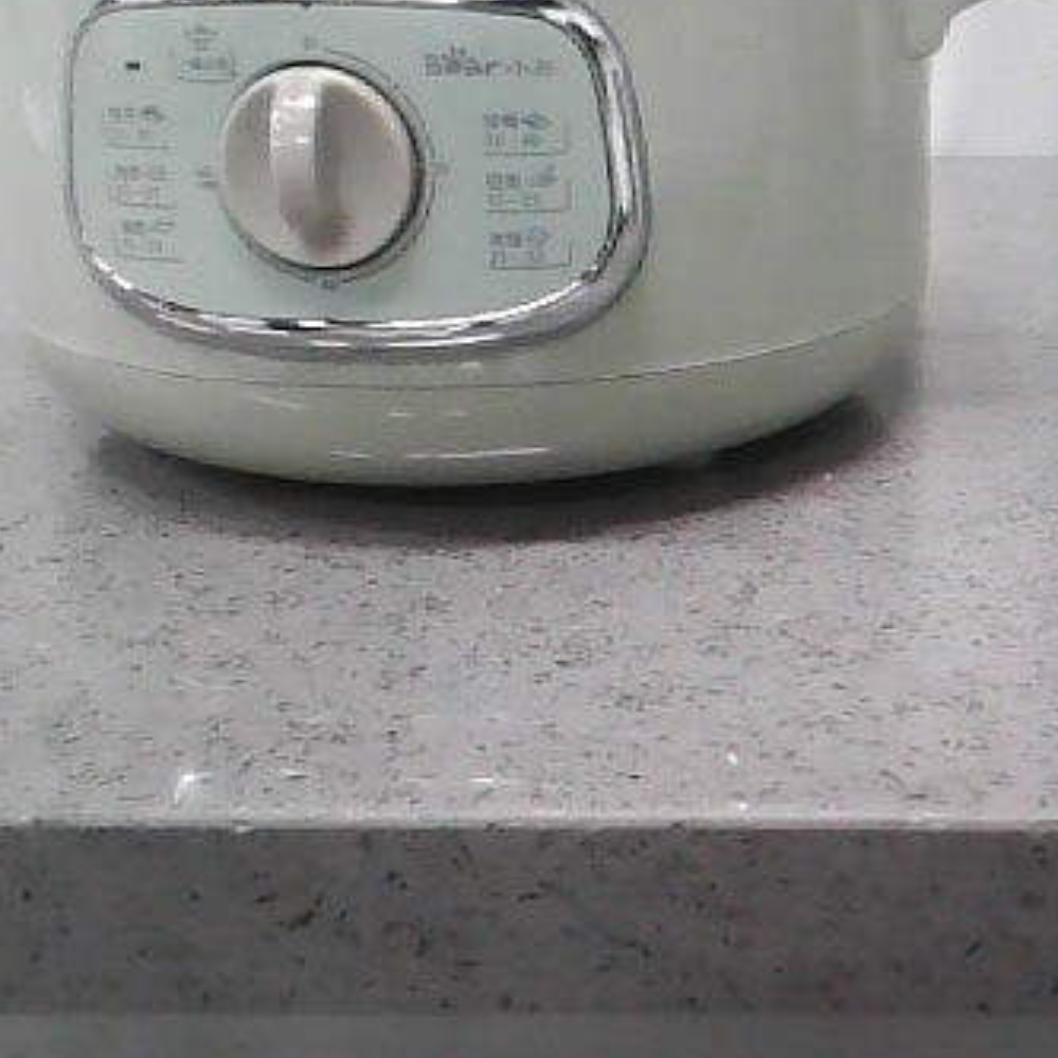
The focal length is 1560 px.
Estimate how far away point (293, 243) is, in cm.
31.1
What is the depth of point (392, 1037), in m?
0.29
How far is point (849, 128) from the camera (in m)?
0.36
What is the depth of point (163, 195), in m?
0.32
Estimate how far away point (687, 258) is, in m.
0.34
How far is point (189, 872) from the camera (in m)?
0.26
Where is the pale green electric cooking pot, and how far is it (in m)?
(303, 192), 0.296 m
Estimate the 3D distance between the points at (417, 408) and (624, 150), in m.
0.07
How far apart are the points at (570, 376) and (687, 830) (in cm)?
12.1
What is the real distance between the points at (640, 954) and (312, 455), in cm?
14.4
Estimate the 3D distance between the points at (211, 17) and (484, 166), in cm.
6.0
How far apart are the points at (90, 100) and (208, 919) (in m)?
0.17
